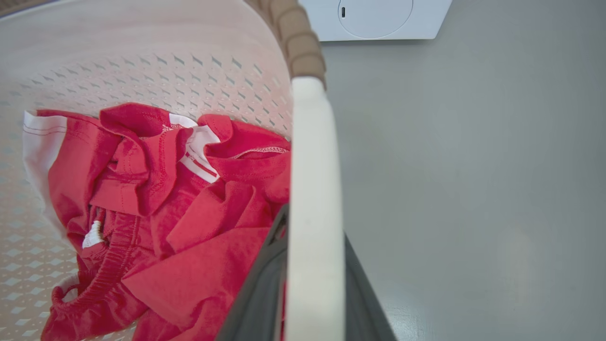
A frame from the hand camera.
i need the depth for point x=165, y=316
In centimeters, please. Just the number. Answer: 15.3
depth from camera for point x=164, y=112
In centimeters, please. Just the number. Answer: 17.6
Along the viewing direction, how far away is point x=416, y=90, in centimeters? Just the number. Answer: 16.6
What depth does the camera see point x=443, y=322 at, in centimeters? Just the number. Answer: 15.0
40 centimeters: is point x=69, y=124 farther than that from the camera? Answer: nope
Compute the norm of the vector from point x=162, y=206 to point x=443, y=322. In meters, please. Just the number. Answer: 0.218
